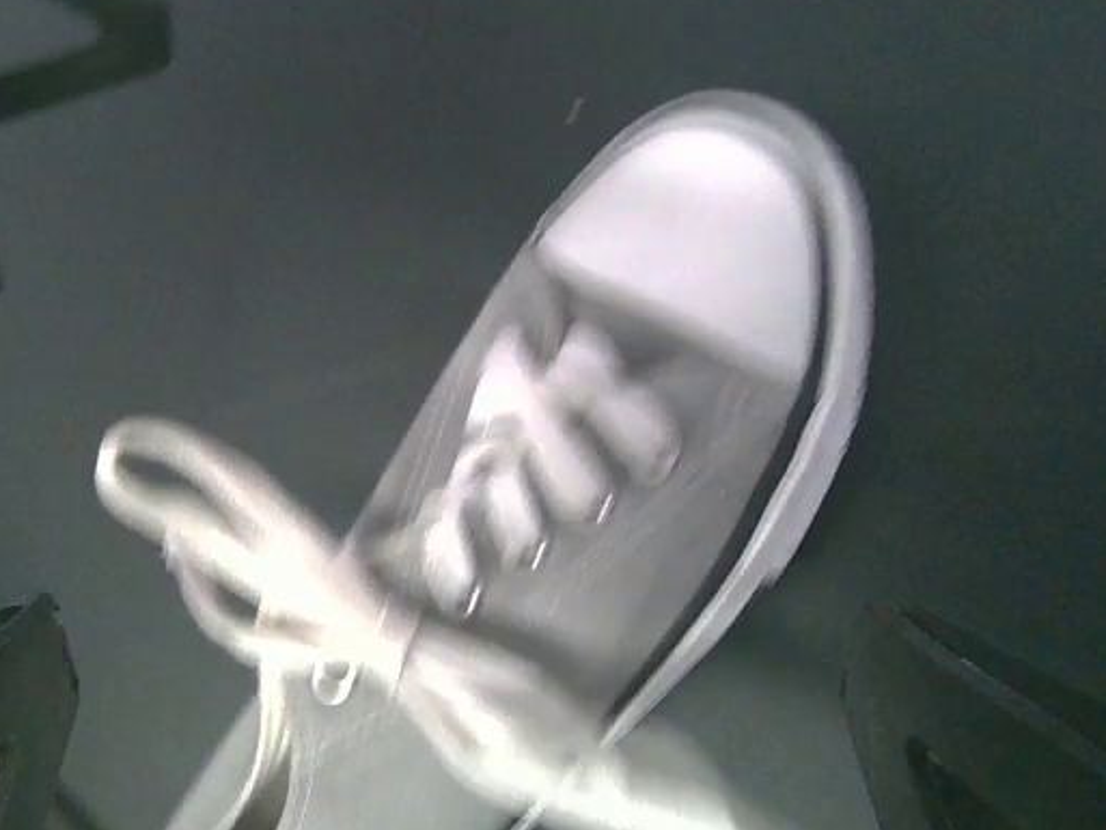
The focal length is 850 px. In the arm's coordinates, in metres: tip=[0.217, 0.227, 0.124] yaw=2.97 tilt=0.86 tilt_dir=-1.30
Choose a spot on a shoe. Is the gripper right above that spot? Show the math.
Shoe: at (617, 460)
Where the gripper would land: (659, 633)
Error right in the picture: about -0.002 m
Error up in the picture: about 0.034 m
Picture right, in the arm's axes = (cos(yaw), sin(yaw)) = (cos(2.97), sin(2.97)) = (-0.985, 0.171)
Picture up, in the arm's axes = (-sin(yaw), cos(yaw)) = (-0.171, -0.985)
Move = error right * picture right + error up * picture up = -0.002 * (-0.985, 0.171) + 0.034 * (-0.171, -0.985) = (-0.004, -0.034) m
Target = tip + move = (0.217, 0.227) + (-0.004, -0.034) = (0.213, 0.193) m
Length of the move = sqrt((-0.004)^2 + (-0.034)^2) = 0.034 m
Lined up (within 0.02 m)? 0.034 >= 0.02, so no
